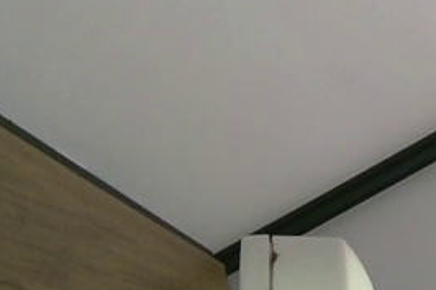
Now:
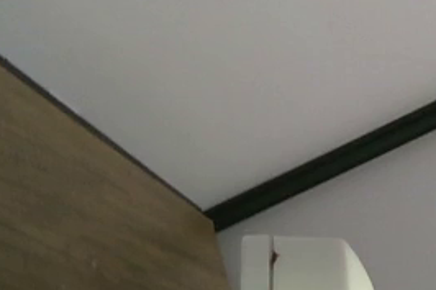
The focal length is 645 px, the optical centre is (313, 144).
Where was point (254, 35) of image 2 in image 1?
[250, 81]
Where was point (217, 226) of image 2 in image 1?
[228, 269]
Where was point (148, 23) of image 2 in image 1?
[146, 78]
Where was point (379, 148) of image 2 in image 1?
[384, 181]
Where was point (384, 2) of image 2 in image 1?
[375, 40]
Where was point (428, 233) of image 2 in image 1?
out of view
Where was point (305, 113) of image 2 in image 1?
[307, 153]
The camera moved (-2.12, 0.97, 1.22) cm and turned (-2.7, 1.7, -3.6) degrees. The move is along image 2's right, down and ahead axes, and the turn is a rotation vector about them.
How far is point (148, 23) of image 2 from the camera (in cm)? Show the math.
In image 1: (146, 78)
Lens distortion: small
Corrected for the turn = (146, 78) rotated by (2.7, -1.7, 3.6) degrees = (130, 35)
Shift in x = 130 - 148 = -18 px
Pixels from centre = 130 - 313 = -183 px
Depth = (focal length · move right - pixels from centre · move ahead) / shift = (645 · (-2.12) - (-183) · 1.22) / (-18) = (-1367.4 - (-223.26)) / (-18) = -1144.14 / (-18) = 63.6 cm
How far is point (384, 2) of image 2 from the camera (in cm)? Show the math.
In image 1: (375, 40)
Lens distortion: small
Corrected for the turn = (375, 40) rotated by (2.7, -1.7, 3.6) degrees = (364, 12)
Shift in x = 364 - 384 = -20 px
Pixels from centre = 364 - 313 = 51 px
Depth = (focal length · move right - pixels from centre · move ahead) / shift = (645 · (-2.12) - 51 · 1.22) / (-20) = (-1367.4 - 62.22) / (-20) = -1429.62 / (-20) = 71.5 cm
